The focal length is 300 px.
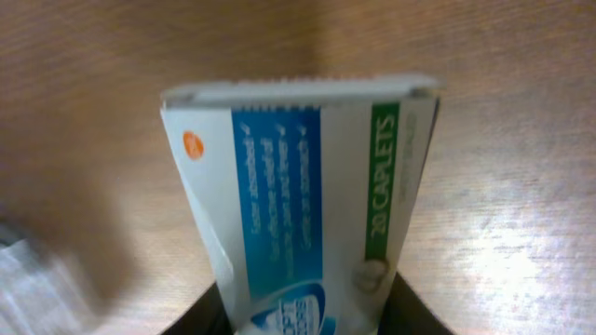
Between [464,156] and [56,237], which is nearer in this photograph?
[464,156]

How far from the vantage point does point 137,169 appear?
17.0 centimetres

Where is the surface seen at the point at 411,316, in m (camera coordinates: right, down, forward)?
(0.023, 0.030, 0.060)

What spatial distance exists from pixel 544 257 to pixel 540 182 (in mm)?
38

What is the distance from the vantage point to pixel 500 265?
0.461 feet

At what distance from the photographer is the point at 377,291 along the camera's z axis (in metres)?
0.064

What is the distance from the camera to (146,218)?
18.3cm

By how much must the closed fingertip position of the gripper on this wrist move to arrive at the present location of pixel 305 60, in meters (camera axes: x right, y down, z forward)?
(0.005, -0.079, 0.031)

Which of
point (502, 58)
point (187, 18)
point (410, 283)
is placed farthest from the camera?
point (410, 283)

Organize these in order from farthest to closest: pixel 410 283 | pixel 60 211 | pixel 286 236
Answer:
pixel 60 211, pixel 410 283, pixel 286 236

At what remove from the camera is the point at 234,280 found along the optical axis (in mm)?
61

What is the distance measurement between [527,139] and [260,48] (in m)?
0.113

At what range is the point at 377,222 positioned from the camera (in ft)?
0.191

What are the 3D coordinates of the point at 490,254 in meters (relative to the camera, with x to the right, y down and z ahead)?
(0.091, 0.041, 0.140)

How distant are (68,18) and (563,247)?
9.85 inches

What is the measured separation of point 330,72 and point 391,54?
25 mm

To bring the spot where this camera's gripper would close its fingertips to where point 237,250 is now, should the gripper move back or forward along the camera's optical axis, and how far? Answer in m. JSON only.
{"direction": "back", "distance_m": 0.036}

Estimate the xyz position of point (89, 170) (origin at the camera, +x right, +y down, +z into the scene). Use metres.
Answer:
(-0.123, 0.002, 0.179)

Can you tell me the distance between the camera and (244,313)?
0.063 meters

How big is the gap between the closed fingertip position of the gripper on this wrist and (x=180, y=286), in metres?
0.138

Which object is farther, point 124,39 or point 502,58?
point 124,39

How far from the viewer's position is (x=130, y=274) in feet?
0.685

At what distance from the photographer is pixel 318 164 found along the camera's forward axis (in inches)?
2.05

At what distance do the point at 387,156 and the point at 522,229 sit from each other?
0.387ft

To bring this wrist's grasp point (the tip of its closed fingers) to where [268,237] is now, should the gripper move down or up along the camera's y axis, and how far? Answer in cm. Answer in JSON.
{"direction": "up", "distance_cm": 2.2}

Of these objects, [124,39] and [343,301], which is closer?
[343,301]

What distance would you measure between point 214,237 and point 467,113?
109 mm
